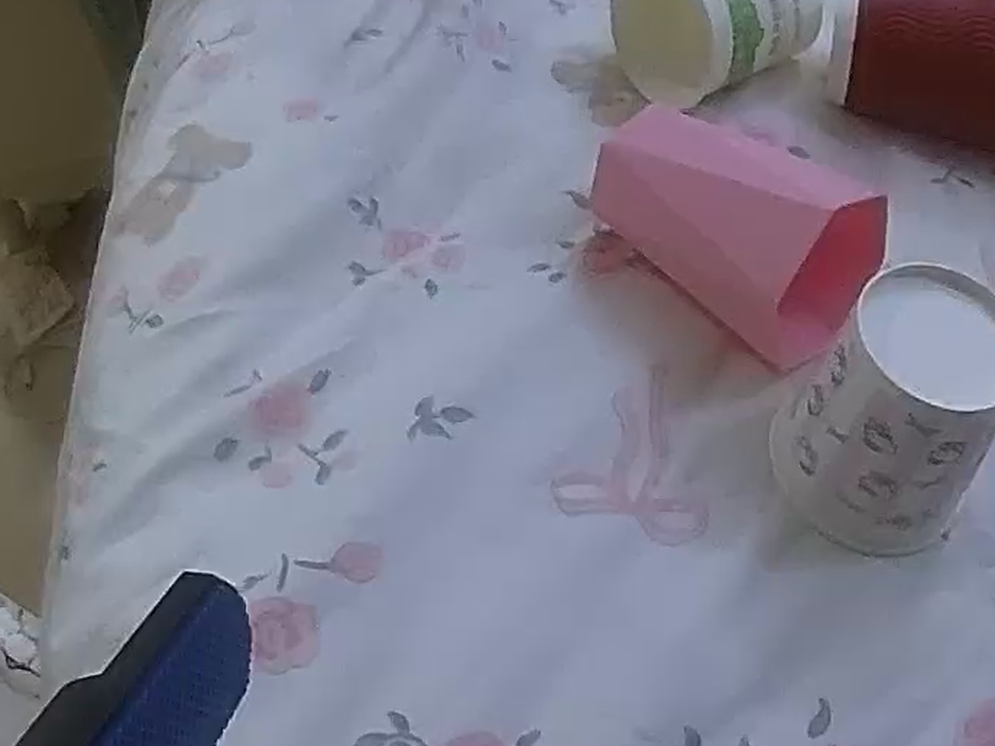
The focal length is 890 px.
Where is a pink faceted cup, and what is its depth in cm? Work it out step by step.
Location: (736, 243)
Endpoints: (683, 294), (778, 147)
Size in pixels = √((778 - 683)² + (294 - 147)²) = 175 px
Actual size ≈ 6.0 cm
Distance from the camera = focal length × actual size / size in pixels = 890 × 6.0 / 175 = 30.5 cm
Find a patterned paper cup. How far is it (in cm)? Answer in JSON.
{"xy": [895, 417], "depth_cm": 23.2}
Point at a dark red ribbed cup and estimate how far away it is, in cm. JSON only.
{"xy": [982, 70], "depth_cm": 35.4}
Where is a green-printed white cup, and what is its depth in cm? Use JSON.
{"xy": [722, 19], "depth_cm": 36.0}
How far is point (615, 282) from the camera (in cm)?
32.7
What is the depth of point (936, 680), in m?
0.241
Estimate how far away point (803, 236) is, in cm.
26.9
